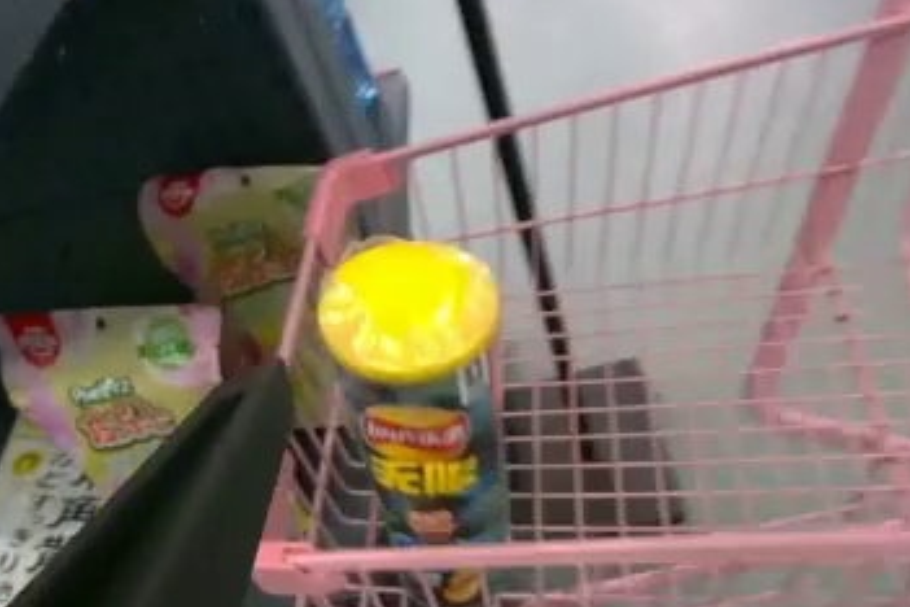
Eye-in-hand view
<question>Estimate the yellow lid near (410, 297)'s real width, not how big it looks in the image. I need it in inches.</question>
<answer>~2.7in.</answer>
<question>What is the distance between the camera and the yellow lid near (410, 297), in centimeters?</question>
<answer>~32.0cm.</answer>
